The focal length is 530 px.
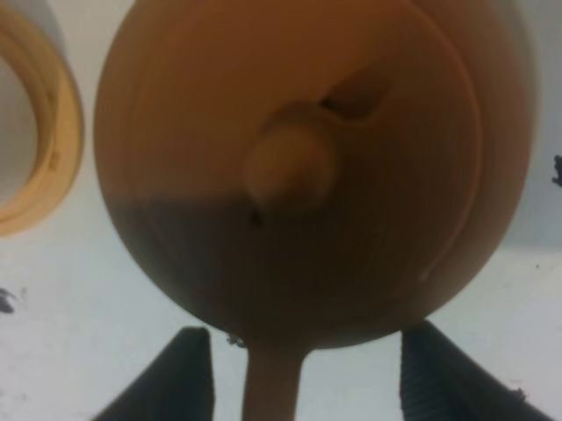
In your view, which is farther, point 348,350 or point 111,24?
point 348,350

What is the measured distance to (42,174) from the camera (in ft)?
0.526

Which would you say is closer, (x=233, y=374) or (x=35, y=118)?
(x=35, y=118)

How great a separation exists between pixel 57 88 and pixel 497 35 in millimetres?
120

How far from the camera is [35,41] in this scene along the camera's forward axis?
5.99 inches

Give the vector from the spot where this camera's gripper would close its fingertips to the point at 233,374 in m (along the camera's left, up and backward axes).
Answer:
(0.019, -0.024, -0.058)

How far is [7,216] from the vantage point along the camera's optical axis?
16.8cm

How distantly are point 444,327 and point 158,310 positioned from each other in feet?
0.297

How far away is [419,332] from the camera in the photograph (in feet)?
0.353

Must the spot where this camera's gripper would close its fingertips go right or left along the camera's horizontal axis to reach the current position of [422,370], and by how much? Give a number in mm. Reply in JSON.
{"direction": "right", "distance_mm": 24}

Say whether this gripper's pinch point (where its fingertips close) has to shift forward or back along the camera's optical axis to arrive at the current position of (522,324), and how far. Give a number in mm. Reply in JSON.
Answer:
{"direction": "forward", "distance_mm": 41}

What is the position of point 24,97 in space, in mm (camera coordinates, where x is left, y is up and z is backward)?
(72, 32, -150)

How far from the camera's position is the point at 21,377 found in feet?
0.617

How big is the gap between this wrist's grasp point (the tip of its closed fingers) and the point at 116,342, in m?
0.084

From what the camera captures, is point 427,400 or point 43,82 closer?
point 427,400

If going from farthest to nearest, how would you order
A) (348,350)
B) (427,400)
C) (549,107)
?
(348,350), (549,107), (427,400)

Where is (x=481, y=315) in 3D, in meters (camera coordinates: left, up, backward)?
(-0.060, -0.031, -0.162)

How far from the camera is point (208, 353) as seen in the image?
0.113 m

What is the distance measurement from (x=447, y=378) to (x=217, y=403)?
11.1cm

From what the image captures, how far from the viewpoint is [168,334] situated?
17.7 centimetres

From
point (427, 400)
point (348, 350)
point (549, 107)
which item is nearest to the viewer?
point (427, 400)

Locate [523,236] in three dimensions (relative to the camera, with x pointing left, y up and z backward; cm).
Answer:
(-6.9, -0.7, -15.4)

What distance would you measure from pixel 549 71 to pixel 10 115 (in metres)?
0.142

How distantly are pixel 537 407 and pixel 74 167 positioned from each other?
161 mm

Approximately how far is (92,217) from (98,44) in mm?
52

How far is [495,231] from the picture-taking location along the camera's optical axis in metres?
0.148

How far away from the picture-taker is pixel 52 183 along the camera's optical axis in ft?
0.533
